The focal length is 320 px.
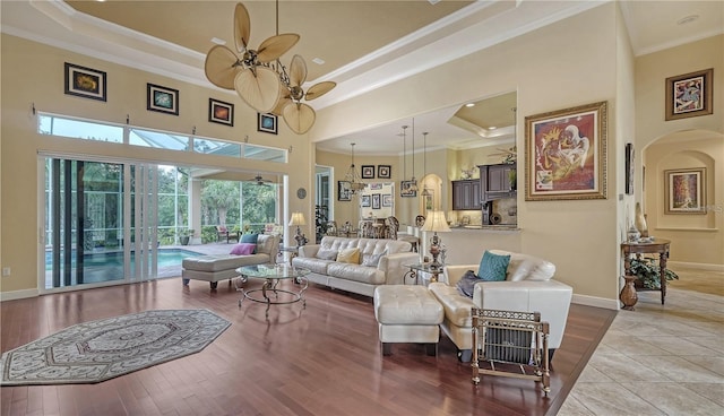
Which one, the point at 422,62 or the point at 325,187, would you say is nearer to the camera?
the point at 422,62

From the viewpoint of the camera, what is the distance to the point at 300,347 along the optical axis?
311 cm

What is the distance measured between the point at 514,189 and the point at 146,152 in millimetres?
8540

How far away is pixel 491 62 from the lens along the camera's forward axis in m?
5.20

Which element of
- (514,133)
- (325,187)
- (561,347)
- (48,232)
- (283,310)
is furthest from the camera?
(325,187)

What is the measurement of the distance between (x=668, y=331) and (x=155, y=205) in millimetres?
8156

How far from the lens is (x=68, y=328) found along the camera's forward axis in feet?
11.8

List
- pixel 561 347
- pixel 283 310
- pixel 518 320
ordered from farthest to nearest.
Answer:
pixel 283 310 → pixel 561 347 → pixel 518 320

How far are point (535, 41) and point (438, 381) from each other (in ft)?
16.1

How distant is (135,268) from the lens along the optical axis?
6121 mm

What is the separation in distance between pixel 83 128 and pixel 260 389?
570 centimetres

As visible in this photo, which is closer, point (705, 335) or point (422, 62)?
point (705, 335)

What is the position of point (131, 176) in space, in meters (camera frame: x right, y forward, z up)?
(-4.45, 6.14, 0.60)

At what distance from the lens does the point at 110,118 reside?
5.61 m

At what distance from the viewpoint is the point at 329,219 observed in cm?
1112

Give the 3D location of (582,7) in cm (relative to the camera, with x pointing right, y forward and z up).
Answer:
(299, 432, 273)

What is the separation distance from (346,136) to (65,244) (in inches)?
240

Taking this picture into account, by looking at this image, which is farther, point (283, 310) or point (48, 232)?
point (48, 232)

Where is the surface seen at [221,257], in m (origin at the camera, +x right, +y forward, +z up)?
(-2.63, 5.94, -0.92)

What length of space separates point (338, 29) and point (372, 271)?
152 inches

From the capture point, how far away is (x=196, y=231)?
13.5m

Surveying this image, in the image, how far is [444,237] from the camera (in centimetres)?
607

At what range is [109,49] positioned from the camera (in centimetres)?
537
